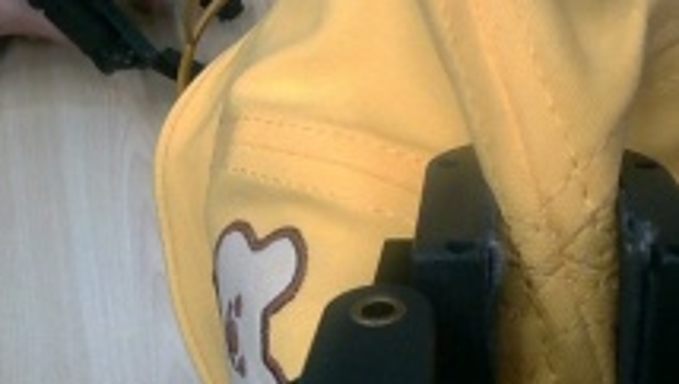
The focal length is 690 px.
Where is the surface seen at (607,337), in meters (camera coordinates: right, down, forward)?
(0.035, 0.019, 0.085)

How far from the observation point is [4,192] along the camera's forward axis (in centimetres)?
50.1

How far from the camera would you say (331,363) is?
66mm

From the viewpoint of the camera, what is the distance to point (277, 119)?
118 millimetres

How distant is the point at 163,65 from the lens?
485 mm

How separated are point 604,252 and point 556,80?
0.02 meters

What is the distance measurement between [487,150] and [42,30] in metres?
0.47

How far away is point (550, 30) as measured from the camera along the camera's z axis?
0.09 metres

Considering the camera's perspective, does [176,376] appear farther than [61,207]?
No

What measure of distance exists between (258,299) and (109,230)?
39.0 centimetres

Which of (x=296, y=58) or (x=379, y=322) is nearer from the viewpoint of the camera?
(x=379, y=322)

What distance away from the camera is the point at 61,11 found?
457 millimetres

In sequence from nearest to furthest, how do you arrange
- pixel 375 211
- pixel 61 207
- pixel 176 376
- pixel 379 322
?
pixel 379 322
pixel 375 211
pixel 176 376
pixel 61 207

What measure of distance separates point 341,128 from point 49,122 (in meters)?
0.46

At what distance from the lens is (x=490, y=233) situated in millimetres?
80

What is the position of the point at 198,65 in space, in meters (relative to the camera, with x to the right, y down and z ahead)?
(-0.094, -0.088, 0.501)

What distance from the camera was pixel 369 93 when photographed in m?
0.11

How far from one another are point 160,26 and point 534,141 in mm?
496

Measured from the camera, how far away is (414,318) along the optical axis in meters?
0.07

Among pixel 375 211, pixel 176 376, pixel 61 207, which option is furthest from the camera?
pixel 61 207

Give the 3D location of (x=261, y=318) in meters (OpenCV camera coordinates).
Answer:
(-0.011, 0.020, 0.112)

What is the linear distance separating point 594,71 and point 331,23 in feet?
0.15

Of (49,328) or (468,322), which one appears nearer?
(468,322)
